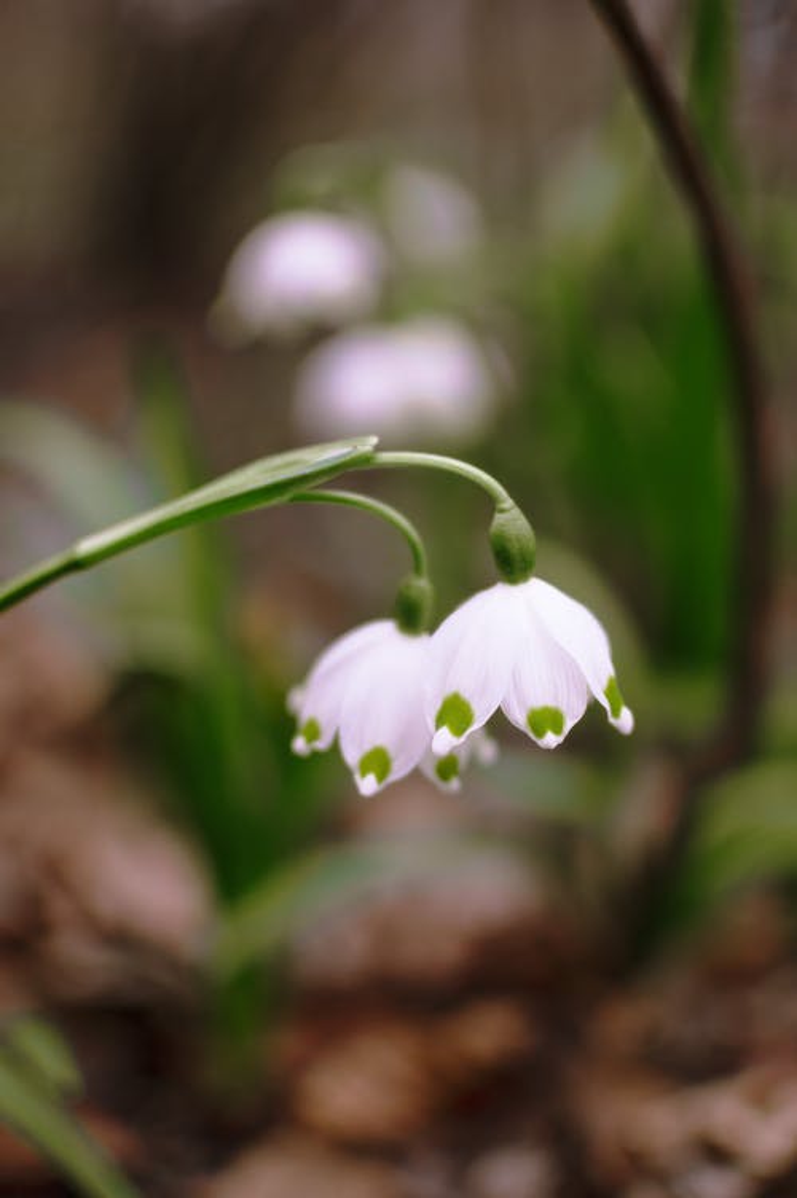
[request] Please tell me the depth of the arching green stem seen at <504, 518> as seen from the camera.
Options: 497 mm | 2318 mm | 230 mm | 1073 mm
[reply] 230 mm
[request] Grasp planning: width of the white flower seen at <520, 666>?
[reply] 22 mm
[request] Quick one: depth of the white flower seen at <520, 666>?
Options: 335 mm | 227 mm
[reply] 227 mm
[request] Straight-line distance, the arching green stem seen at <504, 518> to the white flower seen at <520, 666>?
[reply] 18 mm
